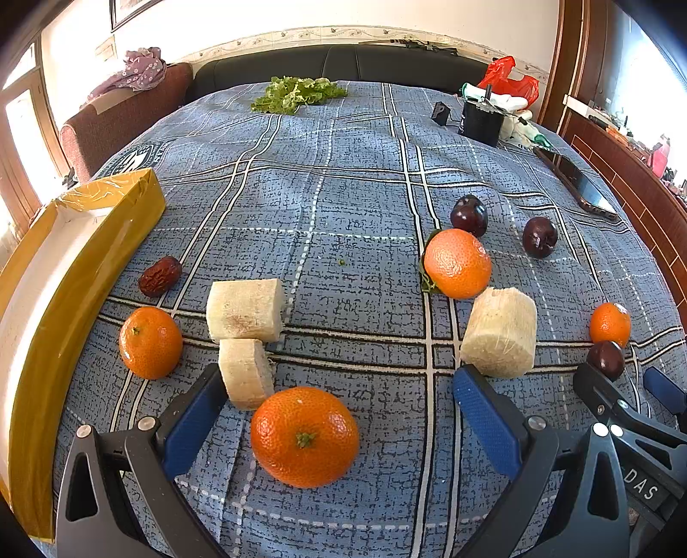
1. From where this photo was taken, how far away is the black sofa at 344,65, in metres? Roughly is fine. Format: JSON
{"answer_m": 0.97}
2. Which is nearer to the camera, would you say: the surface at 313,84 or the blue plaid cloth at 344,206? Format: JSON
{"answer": "blue plaid cloth at 344,206"}
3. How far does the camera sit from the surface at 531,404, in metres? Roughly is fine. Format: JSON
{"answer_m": 0.10}
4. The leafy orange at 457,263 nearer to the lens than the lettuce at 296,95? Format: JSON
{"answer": true}
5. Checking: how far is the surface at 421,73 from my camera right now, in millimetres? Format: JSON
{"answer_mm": 960}
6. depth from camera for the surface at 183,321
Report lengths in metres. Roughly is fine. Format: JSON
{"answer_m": 0.13}
